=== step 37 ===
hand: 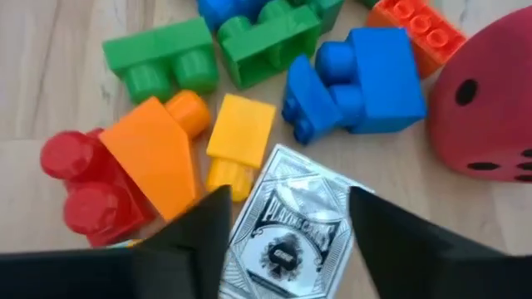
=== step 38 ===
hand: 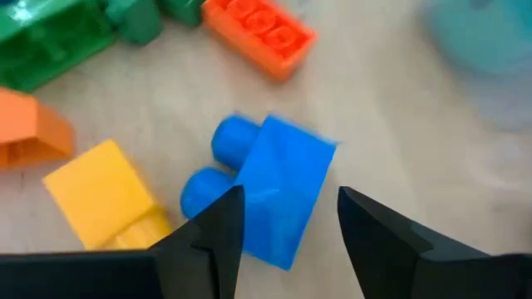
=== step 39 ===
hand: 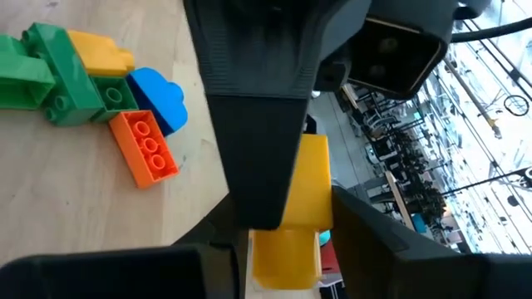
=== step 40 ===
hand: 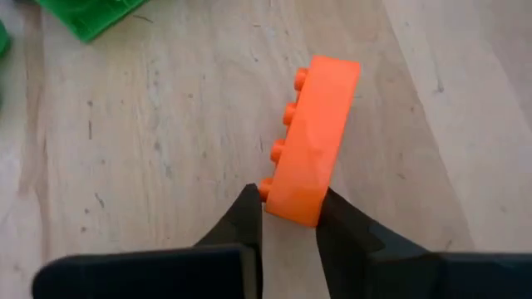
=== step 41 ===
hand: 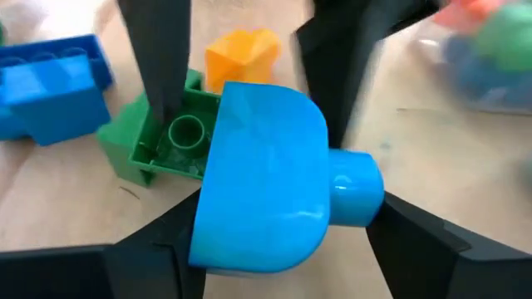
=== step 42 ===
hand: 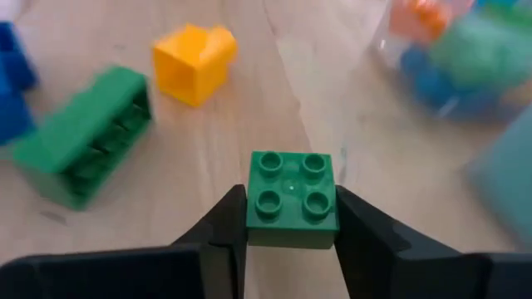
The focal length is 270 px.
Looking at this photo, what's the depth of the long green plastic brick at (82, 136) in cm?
10.4 cm

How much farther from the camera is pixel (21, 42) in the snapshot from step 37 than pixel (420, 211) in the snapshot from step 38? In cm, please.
2.6 cm

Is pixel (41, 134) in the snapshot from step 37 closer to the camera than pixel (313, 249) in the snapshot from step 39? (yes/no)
no

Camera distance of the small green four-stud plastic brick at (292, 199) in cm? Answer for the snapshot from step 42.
9.3 cm

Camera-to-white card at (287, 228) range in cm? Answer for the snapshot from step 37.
14.3 cm

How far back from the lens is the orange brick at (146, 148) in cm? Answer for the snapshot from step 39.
22.2 cm

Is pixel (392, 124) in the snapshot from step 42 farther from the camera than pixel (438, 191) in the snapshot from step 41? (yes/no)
yes

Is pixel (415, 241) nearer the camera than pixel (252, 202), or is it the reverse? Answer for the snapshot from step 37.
pixel (415, 241)

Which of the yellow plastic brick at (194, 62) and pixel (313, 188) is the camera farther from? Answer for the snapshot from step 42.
the yellow plastic brick at (194, 62)

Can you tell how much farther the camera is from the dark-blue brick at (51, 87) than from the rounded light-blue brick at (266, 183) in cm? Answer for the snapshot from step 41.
5.6 cm

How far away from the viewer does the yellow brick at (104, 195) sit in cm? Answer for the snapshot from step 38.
11.6 cm

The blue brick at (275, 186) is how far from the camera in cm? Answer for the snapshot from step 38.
11.8 cm

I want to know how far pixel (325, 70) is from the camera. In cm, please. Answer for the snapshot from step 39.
15.2 cm

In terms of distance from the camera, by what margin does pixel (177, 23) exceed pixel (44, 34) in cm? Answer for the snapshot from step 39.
20.5 cm

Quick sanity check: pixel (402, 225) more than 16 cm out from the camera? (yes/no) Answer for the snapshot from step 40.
no

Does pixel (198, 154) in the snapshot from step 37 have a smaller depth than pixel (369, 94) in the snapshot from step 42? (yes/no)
yes

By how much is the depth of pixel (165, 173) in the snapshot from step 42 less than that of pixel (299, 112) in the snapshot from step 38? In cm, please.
3.3 cm

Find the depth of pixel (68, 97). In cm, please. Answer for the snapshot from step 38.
15.4 cm

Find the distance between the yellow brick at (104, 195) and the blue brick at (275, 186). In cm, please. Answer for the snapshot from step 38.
7.5 cm

